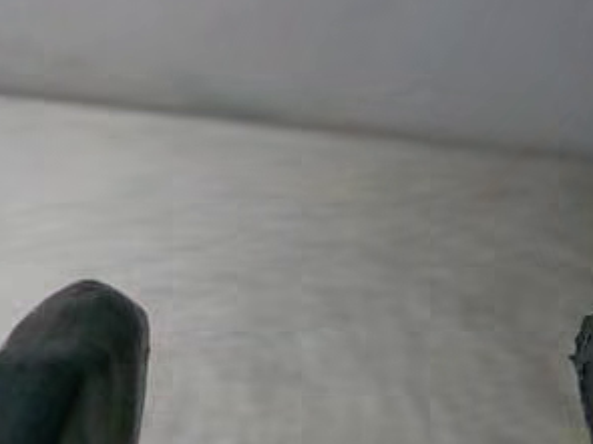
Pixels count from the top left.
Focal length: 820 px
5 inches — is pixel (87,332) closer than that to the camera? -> yes
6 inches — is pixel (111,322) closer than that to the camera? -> yes
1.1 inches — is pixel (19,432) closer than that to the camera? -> no
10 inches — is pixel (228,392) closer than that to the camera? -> no
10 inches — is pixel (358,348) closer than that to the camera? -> no
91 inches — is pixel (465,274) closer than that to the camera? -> yes
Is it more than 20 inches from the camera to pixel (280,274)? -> yes
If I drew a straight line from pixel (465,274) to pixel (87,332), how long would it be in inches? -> about 38.5 inches
